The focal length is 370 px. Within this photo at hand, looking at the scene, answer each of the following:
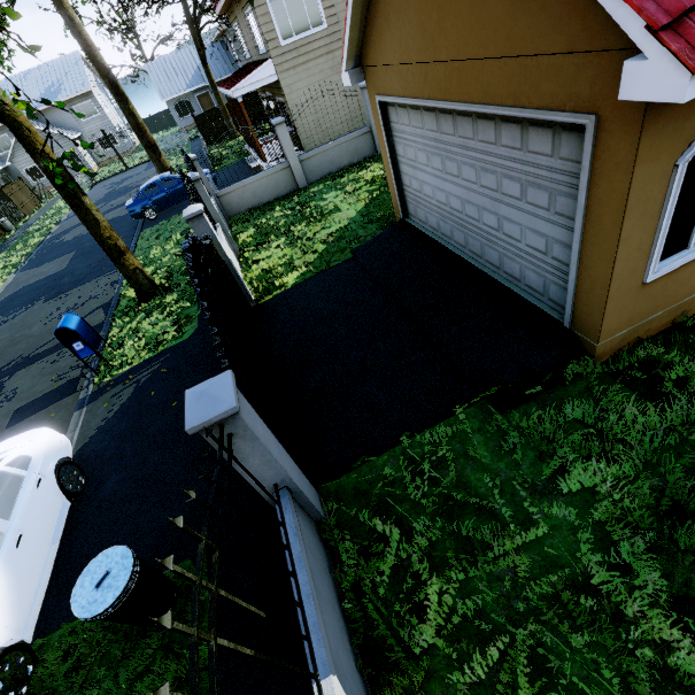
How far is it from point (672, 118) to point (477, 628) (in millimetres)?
4758

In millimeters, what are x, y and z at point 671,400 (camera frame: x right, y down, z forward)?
(3528, 576, 3916)

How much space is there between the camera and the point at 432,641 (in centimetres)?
324

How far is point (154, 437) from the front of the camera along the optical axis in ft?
22.0

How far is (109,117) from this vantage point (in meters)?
40.6

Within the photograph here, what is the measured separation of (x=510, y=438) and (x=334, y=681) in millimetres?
3109

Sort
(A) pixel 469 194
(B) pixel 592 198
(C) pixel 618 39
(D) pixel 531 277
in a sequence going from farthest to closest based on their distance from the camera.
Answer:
(A) pixel 469 194 → (D) pixel 531 277 → (B) pixel 592 198 → (C) pixel 618 39

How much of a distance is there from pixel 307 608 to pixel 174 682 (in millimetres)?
2261

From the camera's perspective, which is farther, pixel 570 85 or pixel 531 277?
pixel 531 277

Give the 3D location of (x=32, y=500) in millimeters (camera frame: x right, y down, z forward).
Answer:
(-4570, 2224, 5404)

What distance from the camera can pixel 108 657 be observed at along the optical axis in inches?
166

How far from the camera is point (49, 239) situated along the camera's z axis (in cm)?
2287

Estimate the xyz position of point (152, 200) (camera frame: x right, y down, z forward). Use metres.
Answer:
(-9.40, -7.08, 18.07)

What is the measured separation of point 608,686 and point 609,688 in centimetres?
4

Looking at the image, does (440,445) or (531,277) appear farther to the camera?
(531,277)

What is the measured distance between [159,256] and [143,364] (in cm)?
657

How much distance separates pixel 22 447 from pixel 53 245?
2060cm

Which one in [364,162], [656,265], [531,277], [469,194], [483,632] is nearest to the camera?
[483,632]

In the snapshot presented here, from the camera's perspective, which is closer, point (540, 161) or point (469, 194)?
point (540, 161)

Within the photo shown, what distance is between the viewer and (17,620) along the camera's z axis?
449cm

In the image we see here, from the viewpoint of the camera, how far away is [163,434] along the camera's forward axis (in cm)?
667

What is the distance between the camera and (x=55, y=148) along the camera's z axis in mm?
37960

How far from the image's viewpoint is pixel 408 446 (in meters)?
4.86
